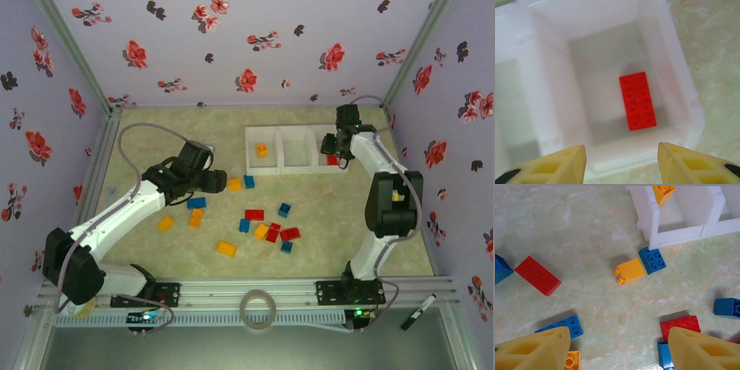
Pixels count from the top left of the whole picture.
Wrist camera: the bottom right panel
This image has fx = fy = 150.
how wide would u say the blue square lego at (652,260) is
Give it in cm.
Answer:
Close to 3.5 cm.
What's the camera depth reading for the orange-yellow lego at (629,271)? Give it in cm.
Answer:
Somewhere near 24.8 cm.
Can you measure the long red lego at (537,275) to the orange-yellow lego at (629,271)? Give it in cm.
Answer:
Estimated: 14.5 cm.
